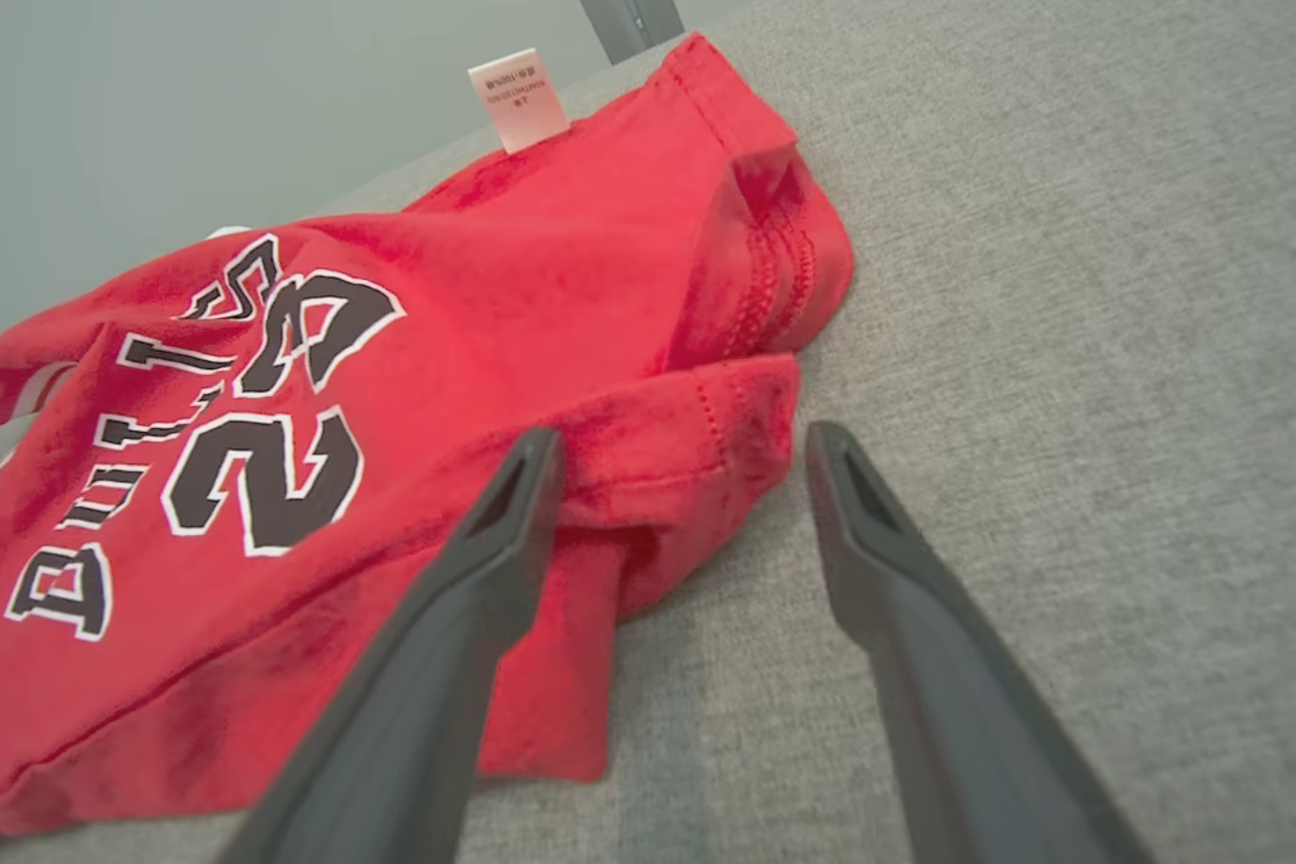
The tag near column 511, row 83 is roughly 1.0 inches across.
